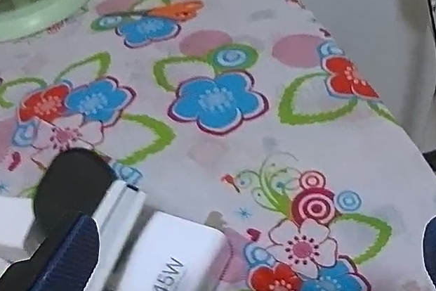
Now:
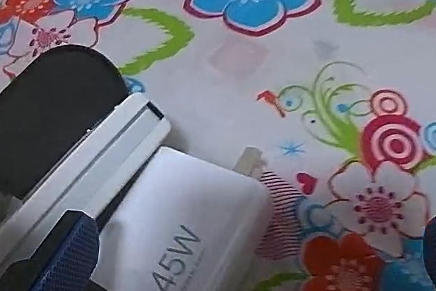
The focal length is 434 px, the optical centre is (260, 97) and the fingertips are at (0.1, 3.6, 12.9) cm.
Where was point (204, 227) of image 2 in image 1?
[186, 258]
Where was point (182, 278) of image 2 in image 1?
[172, 288]
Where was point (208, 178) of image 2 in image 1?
[187, 229]
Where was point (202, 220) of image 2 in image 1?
[184, 254]
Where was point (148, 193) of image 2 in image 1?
[147, 238]
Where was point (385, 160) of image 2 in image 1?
[308, 218]
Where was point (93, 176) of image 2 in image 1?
[109, 231]
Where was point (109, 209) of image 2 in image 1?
[123, 250]
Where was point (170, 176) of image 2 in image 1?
[162, 227]
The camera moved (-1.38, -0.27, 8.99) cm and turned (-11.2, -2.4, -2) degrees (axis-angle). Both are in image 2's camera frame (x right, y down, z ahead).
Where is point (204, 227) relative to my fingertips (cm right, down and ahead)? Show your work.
In image 1: (186, 258)
Lens distortion: too large to triangulate
Estimated depth ≈ 13.2 cm
Right of the camera ≈ -1.8 cm
Down from the camera ≈ 4.1 cm
Offset = (right, down, depth) - fingertips = (-1.8, 4.1, 13.2) - (0.1, 3.6, 12.9) = (-1.9, 0.5, 0.3) cm
Between the fingers? yes
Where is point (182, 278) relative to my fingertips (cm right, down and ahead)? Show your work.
In image 1: (172, 288)
Lens distortion: too large to triangulate
Estimated depth ≈ 12.1 cm
Right of the camera ≈ -2.3 cm
Down from the camera ≈ 5.4 cm
Offset = (right, down, depth) - fingertips = (-2.3, 5.4, 12.1) - (0.1, 3.6, 12.9) = (-2.4, 1.8, -0.8) cm
Between the fingers? maybe
